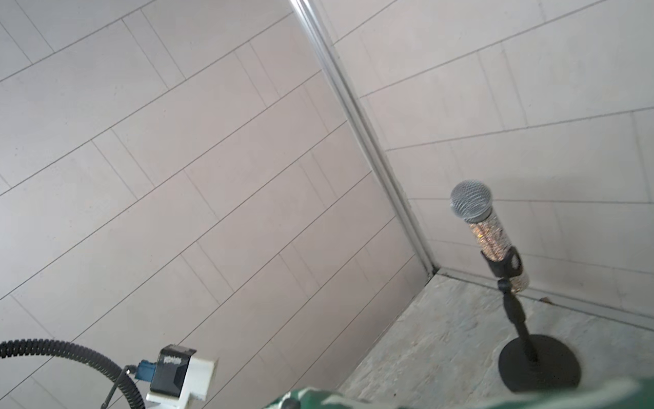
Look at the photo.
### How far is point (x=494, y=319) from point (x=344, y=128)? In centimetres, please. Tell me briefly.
distance from point (x=494, y=319) to point (x=344, y=128) is roughly 49.3 centimeters

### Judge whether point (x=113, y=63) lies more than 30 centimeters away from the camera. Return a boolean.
true

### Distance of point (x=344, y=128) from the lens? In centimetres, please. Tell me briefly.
Point (x=344, y=128) appears at a camera distance of 81.4 centimeters.

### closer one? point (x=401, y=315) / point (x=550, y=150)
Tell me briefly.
Point (x=401, y=315) and point (x=550, y=150) differ in depth, and the closer of them is point (x=550, y=150).

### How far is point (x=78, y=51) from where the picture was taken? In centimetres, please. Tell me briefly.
Seen from the camera, point (x=78, y=51) lies at a depth of 56.2 centimeters.

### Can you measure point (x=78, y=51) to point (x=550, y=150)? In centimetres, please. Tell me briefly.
Point (x=550, y=150) lies at a distance from point (x=78, y=51) of about 76.8 centimeters.

